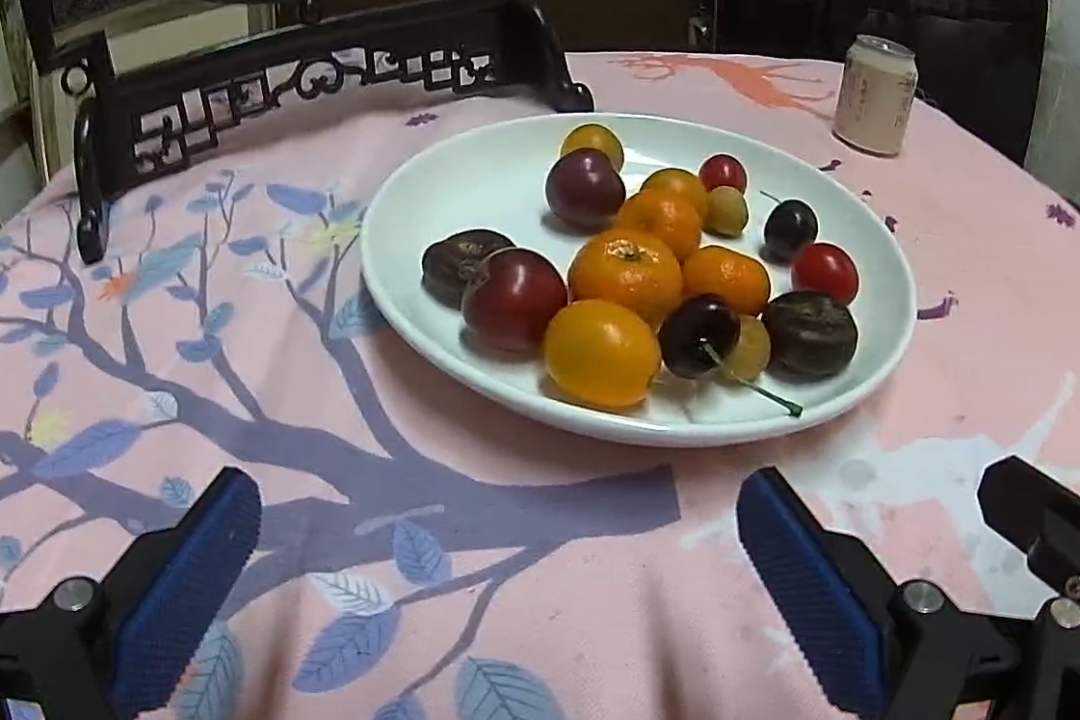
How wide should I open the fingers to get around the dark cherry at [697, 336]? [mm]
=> I'd put it at 29 mm.
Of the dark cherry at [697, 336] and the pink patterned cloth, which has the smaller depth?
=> The closer one is the pink patterned cloth.
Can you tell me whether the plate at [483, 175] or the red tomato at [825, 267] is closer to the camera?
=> The red tomato is nearer.
